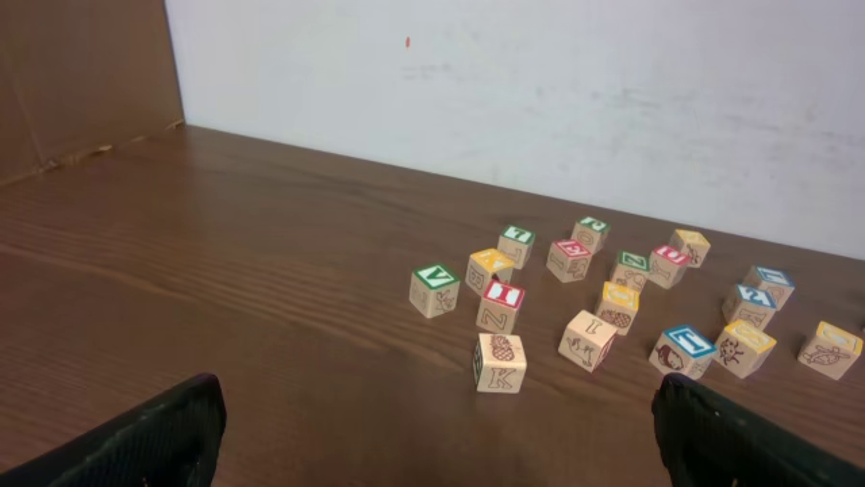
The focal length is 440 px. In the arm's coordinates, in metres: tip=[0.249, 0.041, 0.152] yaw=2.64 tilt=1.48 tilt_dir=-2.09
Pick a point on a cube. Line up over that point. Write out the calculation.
Cube: at (830, 352)
Where the gripper would land: below the image
Offset right in the image ≈ 0.347 m
Offset up in the image ≈ 0.195 m
Image right, in the arm's axes = (cos(yaw), sin(yaw)) = (cos(2.64), sin(2.64)) = (-0.877, 0.481)
Image up, in the arm's axes = (-sin(yaw), cos(yaw)) = (-0.481, -0.877)
Move = offset right × image right + offset up × image up = 0.347 × (-0.877, 0.481) + 0.195 × (-0.481, -0.877) = (-0.398, -0.004) m
Target = tip + move = (0.249, 0.041) + (-0.398, -0.004) = (-0.149, 0.037) m
Length of the move = √((-0.398)² + (-0.004)²) = 0.398 m
Lined up to begin with (within 0.02 m)? 0.398 ≥ 0.02, so no
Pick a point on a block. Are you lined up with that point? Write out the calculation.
Block: at (500, 353)
Where the gripper would land: below the image
Offset right in the image ≈ 0.064 m
Offset up in the image ≈ 0.154 m
Image right, in the arm's axes = (cos(yaw), sin(yaw)) = (cos(2.64), sin(2.64)) = (-0.877, 0.481)
Image up, in the arm's axes = (-sin(yaw), cos(yaw)) = (-0.481, -0.877)
Move = offset right × image right + offset up × image up = 0.064 × (-0.877, 0.481) + 0.154 × (-0.481, -0.877) = (-0.130, -0.104) m
Target = tip + move = (0.249, 0.041) + (-0.130, -0.104) = (0.119, -0.063) m
Length of the move = √((-0.130)² + (-0.104)²) = 0.166 m
Lined up (within 0.02 m)? 0.166 ≥ 0.02, so no
